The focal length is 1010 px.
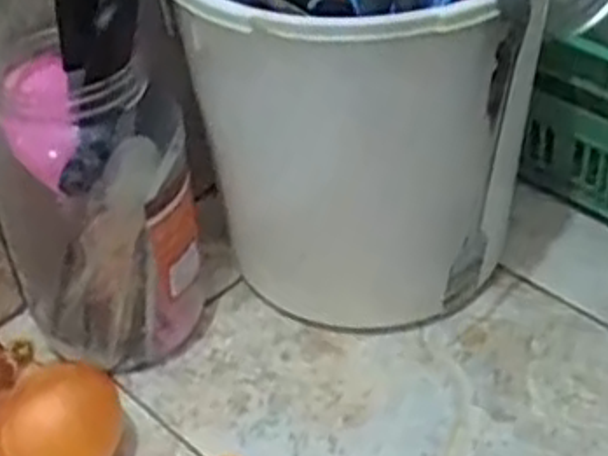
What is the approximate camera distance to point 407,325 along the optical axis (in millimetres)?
667

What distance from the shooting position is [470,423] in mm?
615

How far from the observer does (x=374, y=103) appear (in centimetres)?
52.7

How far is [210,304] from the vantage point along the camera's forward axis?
0.694m

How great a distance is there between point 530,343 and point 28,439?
317 mm

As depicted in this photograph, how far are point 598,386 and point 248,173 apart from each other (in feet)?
0.841

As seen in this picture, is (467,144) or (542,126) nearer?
(467,144)

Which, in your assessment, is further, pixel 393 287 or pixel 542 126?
pixel 542 126

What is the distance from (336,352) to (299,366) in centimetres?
2.6

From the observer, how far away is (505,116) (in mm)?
575

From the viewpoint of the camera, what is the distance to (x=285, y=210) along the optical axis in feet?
2.008

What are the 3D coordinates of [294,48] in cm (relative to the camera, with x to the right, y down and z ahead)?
(-0.5, -9.0, 50.2)

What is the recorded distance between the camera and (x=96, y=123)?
54.9cm

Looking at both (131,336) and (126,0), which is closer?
(126,0)

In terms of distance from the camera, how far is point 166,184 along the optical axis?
0.575 m

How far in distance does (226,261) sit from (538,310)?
0.722ft

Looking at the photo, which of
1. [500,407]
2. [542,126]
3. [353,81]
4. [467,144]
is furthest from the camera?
[542,126]

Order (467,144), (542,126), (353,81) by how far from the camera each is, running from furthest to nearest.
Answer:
1. (542,126)
2. (467,144)
3. (353,81)

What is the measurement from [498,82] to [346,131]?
0.086 m

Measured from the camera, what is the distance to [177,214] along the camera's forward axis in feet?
1.964

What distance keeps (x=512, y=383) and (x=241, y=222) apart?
0.199 meters

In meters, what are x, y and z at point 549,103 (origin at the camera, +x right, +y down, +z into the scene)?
(0.174, -0.088, 0.707)

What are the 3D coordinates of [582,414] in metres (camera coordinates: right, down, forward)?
(0.170, 0.114, 0.615)
